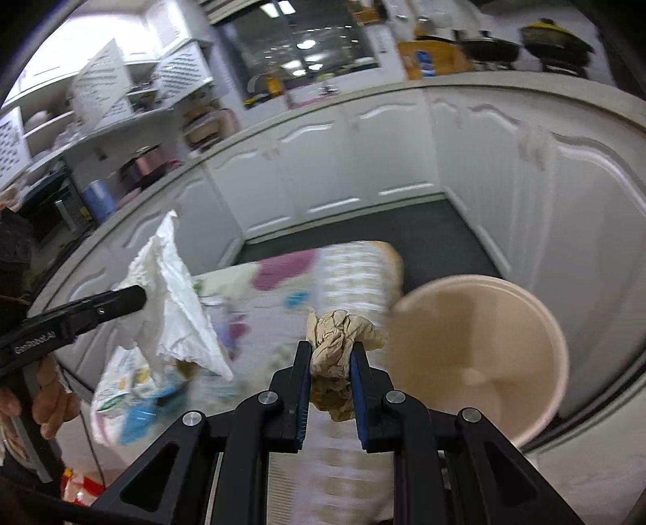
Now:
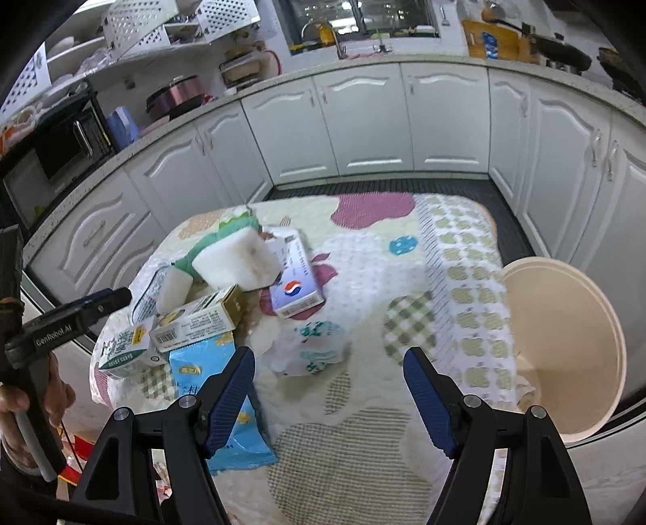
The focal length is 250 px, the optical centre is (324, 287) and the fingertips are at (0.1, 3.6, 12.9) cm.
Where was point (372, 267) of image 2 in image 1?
[272, 321]
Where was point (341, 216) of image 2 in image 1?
[258, 279]
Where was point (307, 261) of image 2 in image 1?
[227, 323]
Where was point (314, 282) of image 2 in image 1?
[229, 339]
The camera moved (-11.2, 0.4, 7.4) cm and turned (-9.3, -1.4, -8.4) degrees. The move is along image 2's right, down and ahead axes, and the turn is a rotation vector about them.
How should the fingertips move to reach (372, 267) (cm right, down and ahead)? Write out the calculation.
In image 1: (272, 321)
Lens distortion: small
Corrected for the turn = (272, 321) rotated by (9.3, 1.4, 8.4) degrees = (277, 273)
Disparity in x = 277 - 372 = -95 px
Pixels from centre = 277 - 324 = -47 px
Depth = (focal length * move right - pixels from centre * move ahead) / disparity = (250 * (-11.2) - (-47) * 7.4) / (-95) = (-2800 - (-347.8)) / (-95) = -2452.2 / (-95) = 25.8 cm
Right of the camera = (x - centre x) * depth / focal length = (372 - 324) * 25.8 / 250 = 5.0 cm
Down from the camera = (y - centre y) * depth / focal length = (267 - 287) * 25.8 / 250 = -2.1 cm
From the fingertips = (right, down, depth) - fingertips = (5.0, -2.1, 25.8) - (0.1, 3.6, 12.9) = (4.9, -5.7, 12.9) cm
Is that point where the fingertips would close? no
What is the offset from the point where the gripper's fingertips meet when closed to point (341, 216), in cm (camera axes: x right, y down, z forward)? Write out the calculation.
In image 1: (258, 279)
Lens distortion: small
Corrected for the turn = (258, 279) rotated by (9.3, 1.4, 8.4) degrees = (268, 229)
Disparity in x = 268 - 341 = -73 px
Pixels from centre = 268 - 324 = -56 px
Depth = (focal length * move right - pixels from centre * move ahead) / disparity = (250 * (-11.2) - (-56) * 7.4) / (-73) = (-2800 - (-414.4)) / (-73) = -2385.6 / (-73) = 32.7 cm
Right of the camera ~ 2.3 cm
Down from the camera ~ -9.6 cm
From the fingertips = (right, down, depth) - fingertips = (2.3, -9.6, 32.7) - (0.1, 3.6, 12.9) = (2.2, -13.2, 19.8) cm
Is that point where the fingertips would close? no
